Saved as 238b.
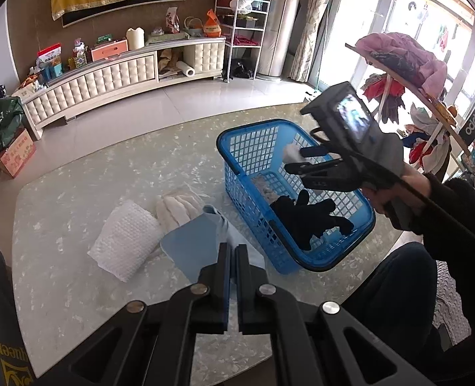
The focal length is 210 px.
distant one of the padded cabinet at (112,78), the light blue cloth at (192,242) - The padded cabinet
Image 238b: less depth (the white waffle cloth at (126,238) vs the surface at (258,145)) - The white waffle cloth at (126,238)
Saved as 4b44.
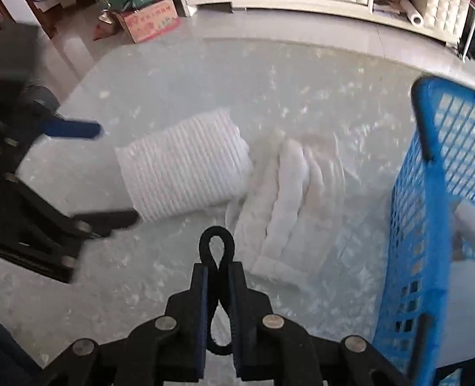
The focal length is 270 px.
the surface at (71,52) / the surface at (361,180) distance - 2256 millimetres
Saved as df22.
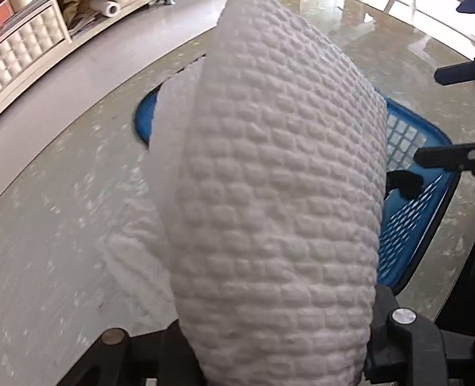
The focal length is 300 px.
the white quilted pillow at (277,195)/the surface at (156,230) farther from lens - The surface at (156,230)
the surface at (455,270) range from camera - 277 millimetres
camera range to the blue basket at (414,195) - 241 millimetres
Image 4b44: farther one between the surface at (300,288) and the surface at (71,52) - The surface at (71,52)
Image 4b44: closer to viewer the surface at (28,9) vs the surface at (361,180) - The surface at (361,180)
